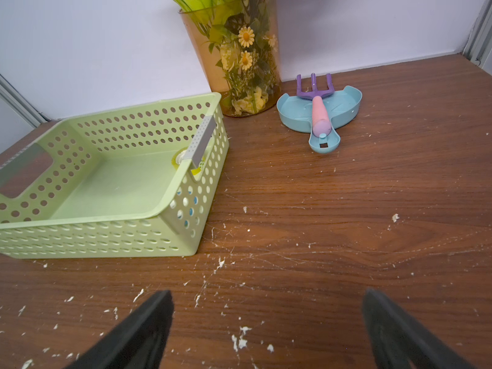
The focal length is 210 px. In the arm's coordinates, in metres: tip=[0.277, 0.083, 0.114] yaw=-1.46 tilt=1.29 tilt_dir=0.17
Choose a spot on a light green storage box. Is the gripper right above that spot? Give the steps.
Light green storage box: pixel (113, 201)
Spot straight below the gripper: (293, 355)
Offset right in the image ≈ -0.263 m
Offset up in the image ≈ 0.189 m
Image right, in the arm's axes = (cos(yaw), sin(yaw)) = (cos(-1.46), sin(-1.46)) = (0.111, -0.994)
Image up, in the arm's axes = (-sin(yaw), cos(yaw)) = (0.994, 0.111)
Move = offset right × image right + offset up × image up = -0.263 × (0.111, -0.994) + 0.189 × (0.994, 0.111) = (0.159, 0.282) m
Goal = tip + move = (0.277, 0.083) + (0.159, 0.282) = (0.436, 0.365) m
Length of the move = √(0.159² + 0.282²) = 0.324 m
Lined up (within 0.02 m)? 0.324 ≥ 0.02, so no
